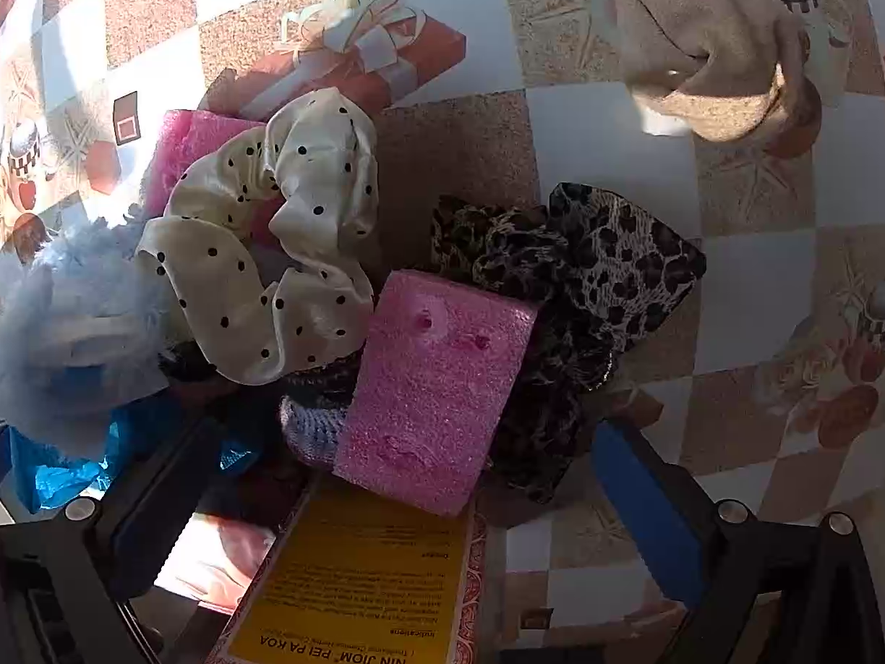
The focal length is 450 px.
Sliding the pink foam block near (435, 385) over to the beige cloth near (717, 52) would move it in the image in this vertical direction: up.
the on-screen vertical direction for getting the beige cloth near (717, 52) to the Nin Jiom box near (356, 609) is down
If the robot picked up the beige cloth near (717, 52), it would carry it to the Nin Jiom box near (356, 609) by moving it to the left in the frame.
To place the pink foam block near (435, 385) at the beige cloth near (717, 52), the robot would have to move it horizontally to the right in the image.
